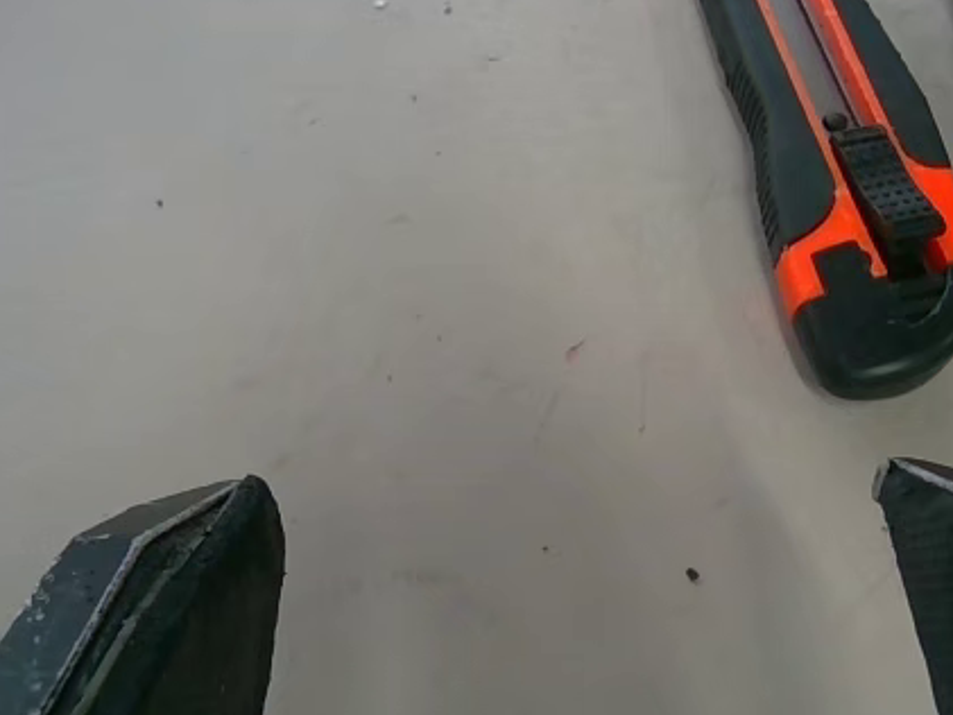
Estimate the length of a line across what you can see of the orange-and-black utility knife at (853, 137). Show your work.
True size ≈ 3.4 cm
Endpoints: (756, 165), (930, 116)
Size in the image = √((930 − 756)² + (165 − 116)²) = 181 px
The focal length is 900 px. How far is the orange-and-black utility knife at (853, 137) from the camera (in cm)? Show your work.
Depth = focal length × true size / size in the image = 900 × 3.4 / 181 = 16.9 cm
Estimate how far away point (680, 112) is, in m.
0.189
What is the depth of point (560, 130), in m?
0.189
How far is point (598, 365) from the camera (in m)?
0.171
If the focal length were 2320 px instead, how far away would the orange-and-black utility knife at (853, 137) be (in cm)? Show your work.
Depth = focal length × true size / size in the image = 2320 × 3.4 / 181 = 43.6 cm
